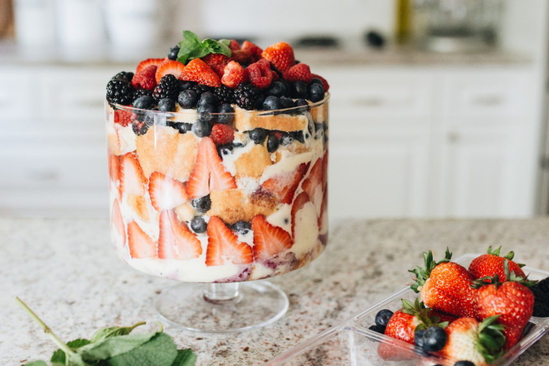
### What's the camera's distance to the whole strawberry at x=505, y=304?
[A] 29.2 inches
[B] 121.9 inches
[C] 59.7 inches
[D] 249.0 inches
A

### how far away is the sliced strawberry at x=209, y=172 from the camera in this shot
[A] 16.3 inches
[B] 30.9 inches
B

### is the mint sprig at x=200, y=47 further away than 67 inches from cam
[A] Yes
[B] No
B

